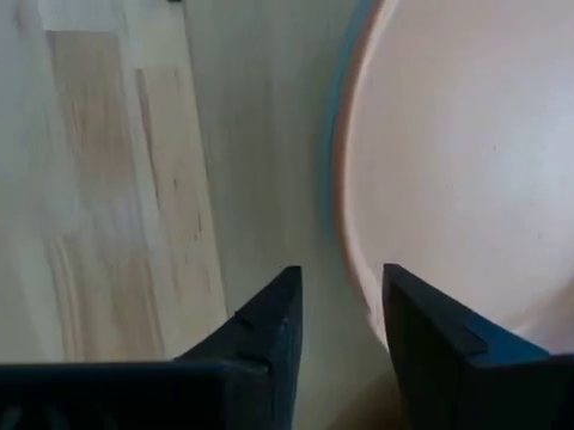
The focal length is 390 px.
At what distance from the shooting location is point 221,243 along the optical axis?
282 mm

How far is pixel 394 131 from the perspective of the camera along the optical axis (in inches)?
5.34

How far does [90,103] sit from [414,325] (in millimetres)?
235

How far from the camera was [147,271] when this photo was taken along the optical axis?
0.272 meters

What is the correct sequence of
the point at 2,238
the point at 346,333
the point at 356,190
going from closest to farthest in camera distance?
1. the point at 356,190
2. the point at 2,238
3. the point at 346,333

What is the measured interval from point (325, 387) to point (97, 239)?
0.222 metres

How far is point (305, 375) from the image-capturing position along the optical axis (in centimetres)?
32.9

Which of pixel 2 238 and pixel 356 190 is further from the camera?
pixel 2 238

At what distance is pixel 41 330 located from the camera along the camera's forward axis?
263mm

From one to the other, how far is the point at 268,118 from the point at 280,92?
0.065 ft

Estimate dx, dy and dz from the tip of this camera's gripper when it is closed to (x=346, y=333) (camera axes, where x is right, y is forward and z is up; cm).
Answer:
(3.5, 22.1, -8.3)

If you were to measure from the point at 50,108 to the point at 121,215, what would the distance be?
0.245 feet

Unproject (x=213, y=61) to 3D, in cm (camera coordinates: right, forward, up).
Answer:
(-4.7, 25.2, 9.9)

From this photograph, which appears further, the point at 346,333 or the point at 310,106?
the point at 346,333

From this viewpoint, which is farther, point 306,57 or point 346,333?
point 346,333

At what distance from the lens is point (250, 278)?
0.294 meters

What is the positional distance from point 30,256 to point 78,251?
2.7 centimetres

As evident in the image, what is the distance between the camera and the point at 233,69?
10.10 inches

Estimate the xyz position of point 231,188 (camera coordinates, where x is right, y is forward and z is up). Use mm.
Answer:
(-38, 274, 19)

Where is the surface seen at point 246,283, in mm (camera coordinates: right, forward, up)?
(-30, 295, -52)

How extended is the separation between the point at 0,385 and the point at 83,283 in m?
0.253

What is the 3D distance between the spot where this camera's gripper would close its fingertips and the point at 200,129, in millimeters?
184

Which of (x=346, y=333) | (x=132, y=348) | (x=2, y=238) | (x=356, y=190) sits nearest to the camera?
(x=356, y=190)

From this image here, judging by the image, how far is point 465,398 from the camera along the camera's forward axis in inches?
2.33

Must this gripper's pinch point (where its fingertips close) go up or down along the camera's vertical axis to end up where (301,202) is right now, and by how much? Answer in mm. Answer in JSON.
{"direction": "up", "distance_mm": 28}

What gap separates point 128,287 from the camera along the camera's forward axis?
27.1 centimetres

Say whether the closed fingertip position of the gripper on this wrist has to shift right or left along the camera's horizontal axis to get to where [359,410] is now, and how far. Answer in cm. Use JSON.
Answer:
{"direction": "right", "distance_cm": 5.1}
